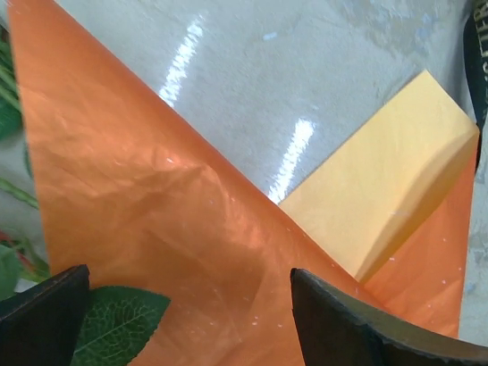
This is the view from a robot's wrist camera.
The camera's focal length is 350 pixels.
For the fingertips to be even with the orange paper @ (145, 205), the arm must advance 25 mm.
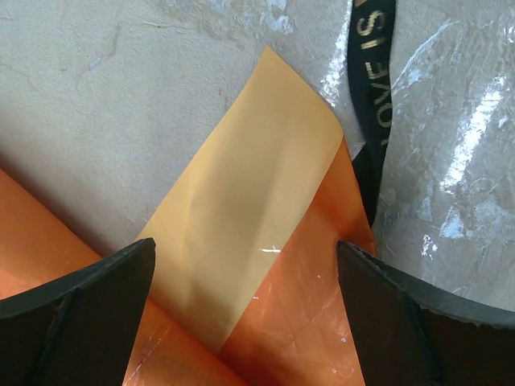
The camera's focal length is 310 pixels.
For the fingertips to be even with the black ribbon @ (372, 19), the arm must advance 58 mm.
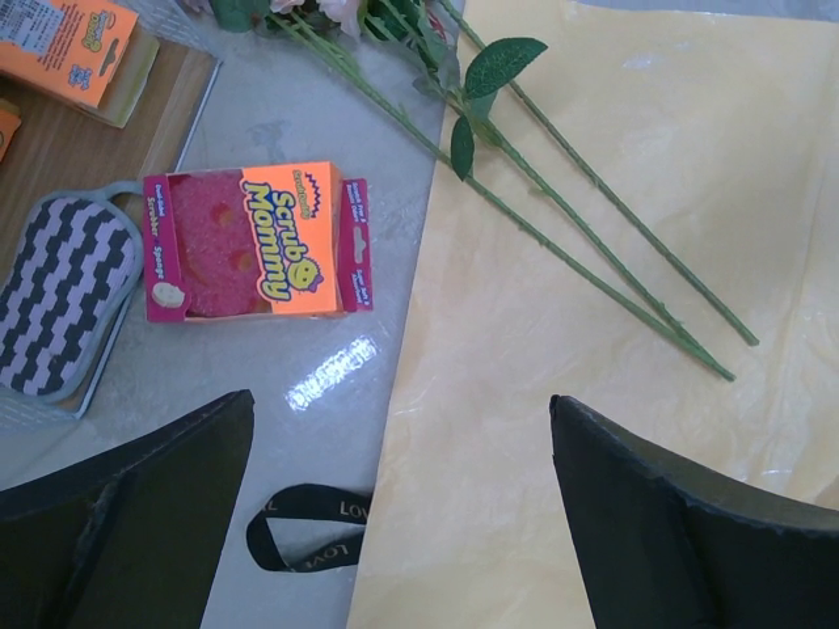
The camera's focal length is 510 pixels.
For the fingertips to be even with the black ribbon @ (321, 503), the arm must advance 67 mm.
